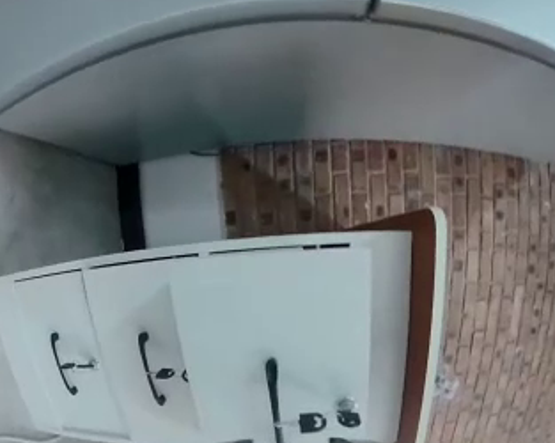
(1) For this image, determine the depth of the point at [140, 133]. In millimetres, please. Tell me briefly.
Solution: Approximately 675mm.
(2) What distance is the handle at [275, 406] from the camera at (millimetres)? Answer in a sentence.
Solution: It's roughly 189mm from the lens.
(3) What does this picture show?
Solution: A tilted, wide-angle view of a white cabinet with dark handles and keys in its locks, standing on a brick-patterned floor near a pale wall or panel.
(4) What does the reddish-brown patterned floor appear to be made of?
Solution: Brick or brick-look flooring
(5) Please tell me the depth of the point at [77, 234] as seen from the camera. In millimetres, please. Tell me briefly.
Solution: 673mm, roughly.
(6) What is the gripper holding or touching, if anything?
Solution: Nothing that can be seen
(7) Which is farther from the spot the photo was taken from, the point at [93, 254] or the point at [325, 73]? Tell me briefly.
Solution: The point at [93, 254], I'd say.
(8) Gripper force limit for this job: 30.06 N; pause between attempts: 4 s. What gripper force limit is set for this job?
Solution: The gripper force limit is 30.06 N.
